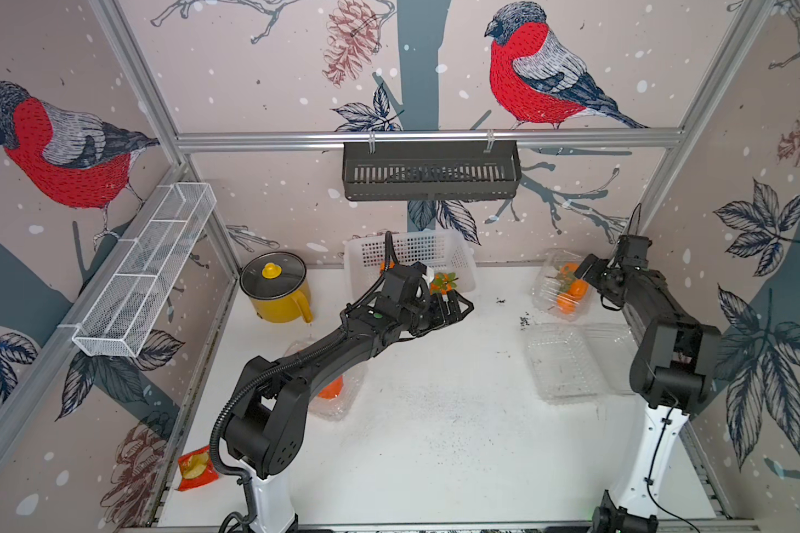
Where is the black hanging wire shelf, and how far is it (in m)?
(372, 170), 0.953 m
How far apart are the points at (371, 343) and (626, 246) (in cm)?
59.7
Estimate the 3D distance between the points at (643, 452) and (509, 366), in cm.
39.8
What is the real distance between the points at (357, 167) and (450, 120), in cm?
24.8
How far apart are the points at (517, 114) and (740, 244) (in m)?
0.53
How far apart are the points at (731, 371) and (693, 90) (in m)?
0.62
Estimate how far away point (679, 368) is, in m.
0.61
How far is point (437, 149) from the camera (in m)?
0.95
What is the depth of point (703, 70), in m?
0.85
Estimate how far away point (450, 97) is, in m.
0.91
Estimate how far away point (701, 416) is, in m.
0.92
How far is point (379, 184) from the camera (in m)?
1.07
